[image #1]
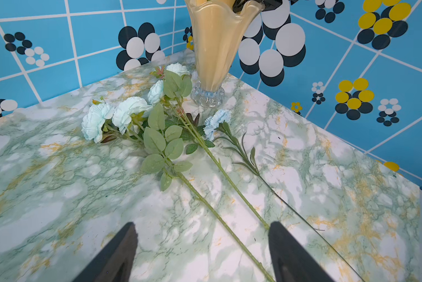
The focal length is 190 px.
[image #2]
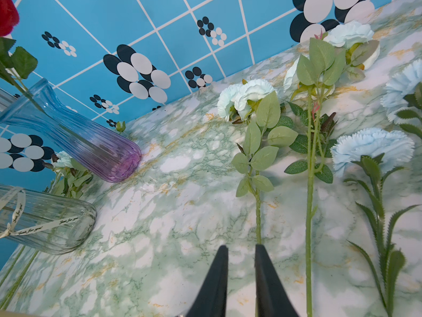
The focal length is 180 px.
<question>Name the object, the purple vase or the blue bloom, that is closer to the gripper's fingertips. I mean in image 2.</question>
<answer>the blue bloom</answer>
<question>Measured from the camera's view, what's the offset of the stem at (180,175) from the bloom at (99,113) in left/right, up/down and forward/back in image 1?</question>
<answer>right by 0.154 m; down by 0.105 m; back by 0.024 m</answer>
